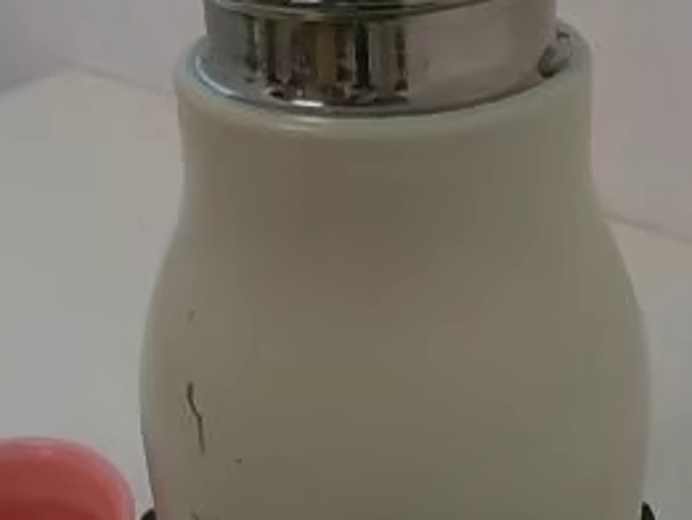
what depth is pixel (327, 176) at
Measure in centimetres.
Answer: The camera is separated from pixel (327, 176) by 11 centimeters.
Compute the depth of pixel (152, 253) in camera coordinates. Measure in centimetres.
Answer: Pixel (152, 253) lies at roughly 52 centimeters from the camera.
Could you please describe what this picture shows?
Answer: A close-up of a pale, bottle-shaped container with a shiny metal neck stands on a white surface, with part of a pink rounded object at the lower left.
What's the distance to pixel (391, 274) from the camera position (centimetres)?
Answer: Pixel (391, 274) has a depth from the camera of 11 centimeters.
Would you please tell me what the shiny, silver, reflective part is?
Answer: It is the metal neck of a bottle-shaped container.
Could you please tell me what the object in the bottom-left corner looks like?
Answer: A pink, rounded, cup-like object
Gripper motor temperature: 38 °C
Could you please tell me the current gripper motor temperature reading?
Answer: 38 °C
What depth does the camera see the thermos @ (393, 372) at (centimetres)?
Answer: The thermos @ (393, 372) is at a depth of 11 centimeters.
